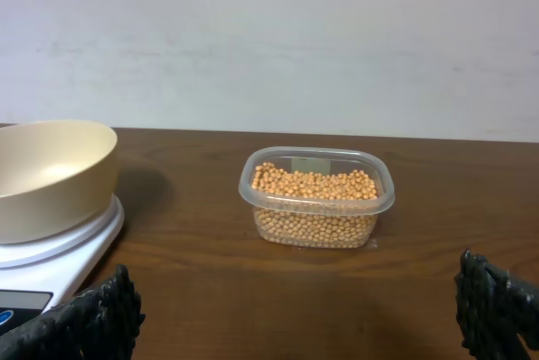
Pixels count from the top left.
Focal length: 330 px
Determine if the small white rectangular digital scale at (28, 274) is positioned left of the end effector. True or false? True
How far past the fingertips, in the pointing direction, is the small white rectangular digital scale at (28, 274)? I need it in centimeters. 14.9
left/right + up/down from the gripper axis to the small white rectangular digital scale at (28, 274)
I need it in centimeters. left by 23.0, down by 12.3
